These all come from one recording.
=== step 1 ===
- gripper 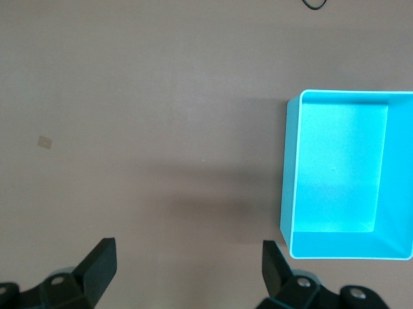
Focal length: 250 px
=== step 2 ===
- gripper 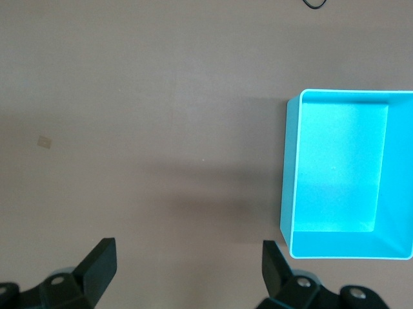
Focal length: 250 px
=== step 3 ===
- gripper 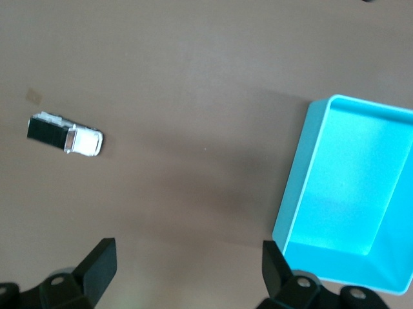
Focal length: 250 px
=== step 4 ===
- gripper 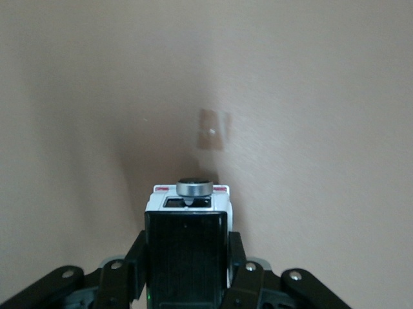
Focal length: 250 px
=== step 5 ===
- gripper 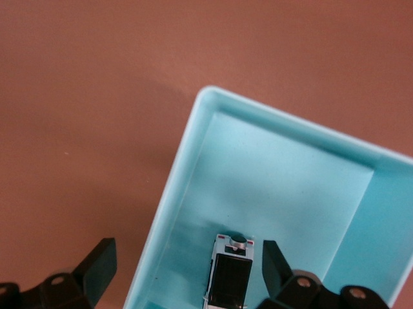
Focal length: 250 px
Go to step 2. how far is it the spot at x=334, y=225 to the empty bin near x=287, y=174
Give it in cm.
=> Around 18.0 cm.
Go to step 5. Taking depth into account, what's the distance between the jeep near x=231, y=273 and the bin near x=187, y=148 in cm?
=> Around 15.9 cm.
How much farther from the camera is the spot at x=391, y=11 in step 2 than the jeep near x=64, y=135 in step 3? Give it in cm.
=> 6.7 cm.
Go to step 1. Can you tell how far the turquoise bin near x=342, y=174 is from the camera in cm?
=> Around 55.3 cm.
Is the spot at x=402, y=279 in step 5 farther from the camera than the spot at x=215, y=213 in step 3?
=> No.
